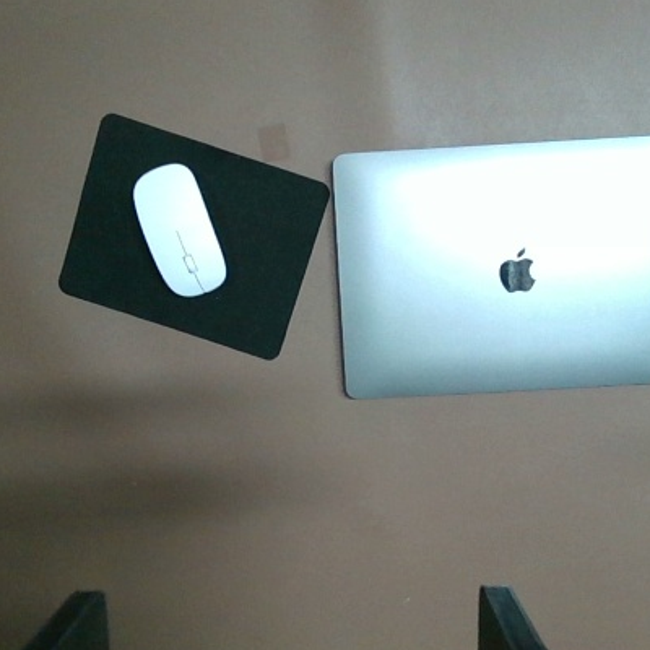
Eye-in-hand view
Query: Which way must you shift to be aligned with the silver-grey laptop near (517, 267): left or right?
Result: The silver-grey laptop near (517, 267)? right.
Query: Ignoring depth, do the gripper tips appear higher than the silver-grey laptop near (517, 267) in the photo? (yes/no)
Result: No.
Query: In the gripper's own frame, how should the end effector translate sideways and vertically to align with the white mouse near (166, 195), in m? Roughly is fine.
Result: The sideways and vertical offset from the gripper's axis to the white mouse near (166, 195) is 0.13 m to the left and 0.17 m up.
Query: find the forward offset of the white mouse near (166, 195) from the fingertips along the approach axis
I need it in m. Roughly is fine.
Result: The white mouse near (166, 195): 0.38 m.
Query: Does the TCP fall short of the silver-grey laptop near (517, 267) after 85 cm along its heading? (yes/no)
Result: No
